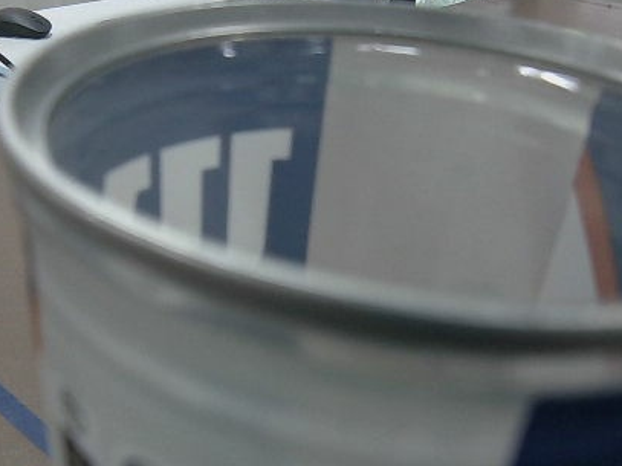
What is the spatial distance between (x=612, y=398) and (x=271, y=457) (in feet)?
0.125

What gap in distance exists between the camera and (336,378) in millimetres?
74

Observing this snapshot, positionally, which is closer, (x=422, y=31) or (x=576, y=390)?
(x=576, y=390)

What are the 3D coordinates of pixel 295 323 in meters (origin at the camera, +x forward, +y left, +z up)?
(0.072, 0.002, -0.009)

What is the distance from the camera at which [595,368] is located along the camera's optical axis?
0.258 feet

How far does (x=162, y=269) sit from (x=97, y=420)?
2.7 cm

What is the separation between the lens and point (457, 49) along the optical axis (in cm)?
20.9

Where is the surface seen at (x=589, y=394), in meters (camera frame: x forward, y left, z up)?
(0.079, -0.030, -0.018)

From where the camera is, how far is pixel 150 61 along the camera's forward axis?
0.624 ft

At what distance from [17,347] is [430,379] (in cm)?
31.6

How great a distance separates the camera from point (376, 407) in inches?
2.94

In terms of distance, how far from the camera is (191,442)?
8.4 cm

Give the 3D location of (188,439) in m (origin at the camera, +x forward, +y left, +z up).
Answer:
(0.084, 0.015, -0.025)

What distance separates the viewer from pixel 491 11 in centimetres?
107.6

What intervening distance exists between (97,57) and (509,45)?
0.375 ft

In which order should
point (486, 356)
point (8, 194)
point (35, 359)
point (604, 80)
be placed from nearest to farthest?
1. point (486, 356)
2. point (604, 80)
3. point (35, 359)
4. point (8, 194)

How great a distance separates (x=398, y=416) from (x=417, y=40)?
0.157m

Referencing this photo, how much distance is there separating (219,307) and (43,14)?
1.343 m

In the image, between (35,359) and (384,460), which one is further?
(35,359)

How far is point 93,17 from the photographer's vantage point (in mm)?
1270

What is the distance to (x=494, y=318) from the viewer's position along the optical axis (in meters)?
0.074

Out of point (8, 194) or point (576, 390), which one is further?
point (8, 194)

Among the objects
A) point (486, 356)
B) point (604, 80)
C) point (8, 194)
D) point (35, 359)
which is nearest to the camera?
point (486, 356)
